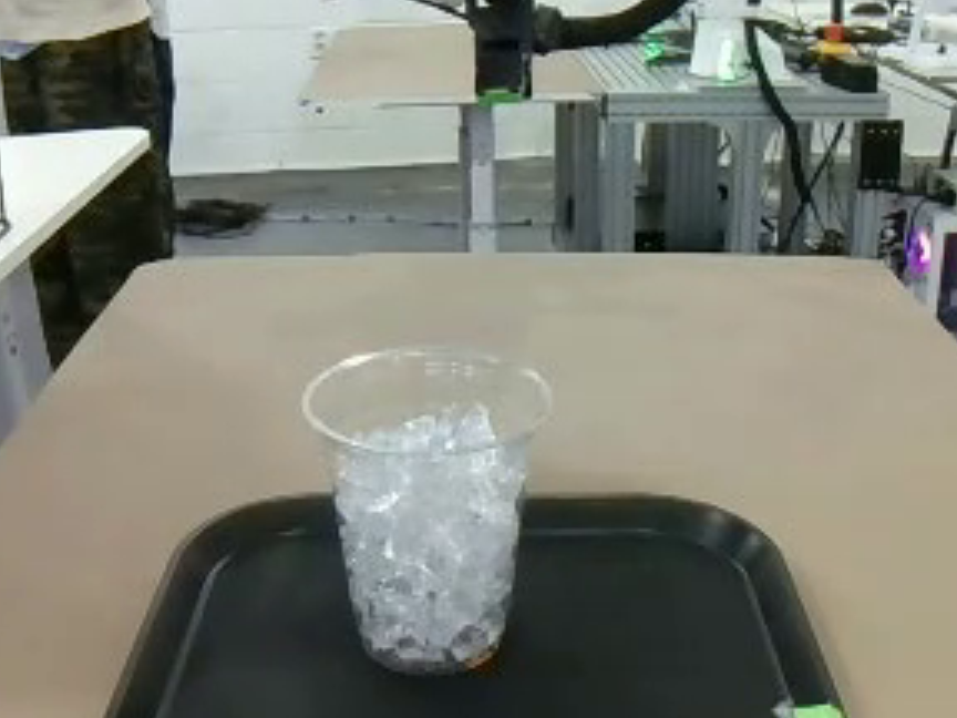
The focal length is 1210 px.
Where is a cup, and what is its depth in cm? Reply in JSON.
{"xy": [450, 460], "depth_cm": 41.0}
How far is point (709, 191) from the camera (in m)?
2.682
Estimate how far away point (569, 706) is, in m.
0.440
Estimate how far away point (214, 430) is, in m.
0.664
